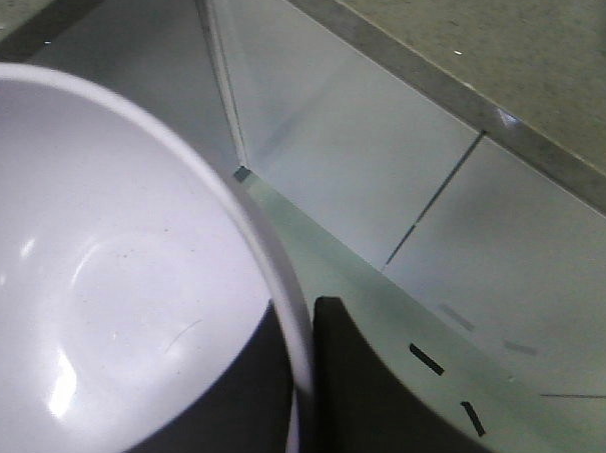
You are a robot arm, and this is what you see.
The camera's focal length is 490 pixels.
1. how much further back is pixel column 159, row 265 compared to pixel column 133, row 145
I need it in centimeters.
2.3 cm.
2. Pick the nearer of pixel column 372, row 290 and pixel column 104, row 216.
Pixel column 104, row 216.
3. Looking at this photo, is pixel column 139, row 318 or pixel column 597, row 259 farther from where the picture was taken?
Pixel column 597, row 259.
4. Between pixel column 159, row 265 and pixel column 372, row 290, how far is it? I need it in centimeters.
105.5 cm.
5. Camera distance of pixel column 122, row 259? I need it in centimeters.
15.8 cm.
